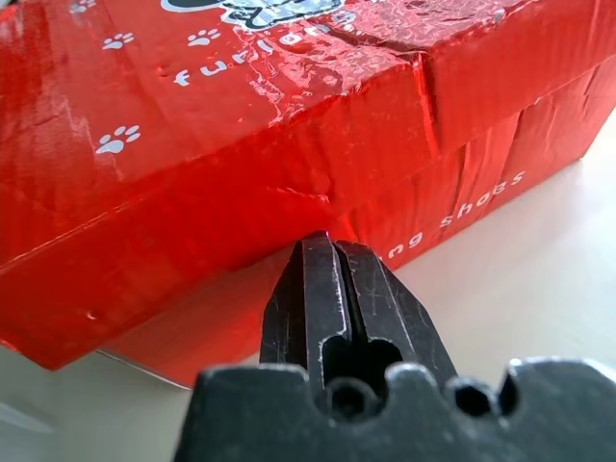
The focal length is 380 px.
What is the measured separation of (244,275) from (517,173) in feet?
0.39

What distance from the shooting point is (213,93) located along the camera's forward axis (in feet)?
0.29

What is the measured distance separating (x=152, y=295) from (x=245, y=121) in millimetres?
43

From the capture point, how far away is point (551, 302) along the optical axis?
0.477 feet

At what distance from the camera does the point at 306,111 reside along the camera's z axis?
0.259ft

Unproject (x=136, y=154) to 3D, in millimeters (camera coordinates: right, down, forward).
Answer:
(-35, -16, 80)

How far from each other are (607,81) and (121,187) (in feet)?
0.54

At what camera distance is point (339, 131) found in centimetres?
8.4

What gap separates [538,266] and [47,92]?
0.603 ft

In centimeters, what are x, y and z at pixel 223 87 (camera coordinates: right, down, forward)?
(-1.9, -3.4, 9.0)

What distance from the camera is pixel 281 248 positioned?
0.09 meters

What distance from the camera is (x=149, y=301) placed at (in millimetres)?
83

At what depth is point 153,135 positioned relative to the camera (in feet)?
0.27

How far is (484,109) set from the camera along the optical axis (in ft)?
0.33

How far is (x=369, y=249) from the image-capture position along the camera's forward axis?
0.281ft

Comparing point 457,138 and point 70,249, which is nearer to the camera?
point 70,249

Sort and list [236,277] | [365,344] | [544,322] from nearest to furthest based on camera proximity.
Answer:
[365,344] → [236,277] → [544,322]

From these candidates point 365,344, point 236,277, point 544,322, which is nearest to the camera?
point 365,344

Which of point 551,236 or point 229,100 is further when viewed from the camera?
point 551,236

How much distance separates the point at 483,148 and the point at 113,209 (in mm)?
107

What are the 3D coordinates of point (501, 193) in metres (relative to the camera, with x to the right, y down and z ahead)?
(0.082, -0.015, 0.156)

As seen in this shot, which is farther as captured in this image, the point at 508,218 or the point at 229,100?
the point at 508,218
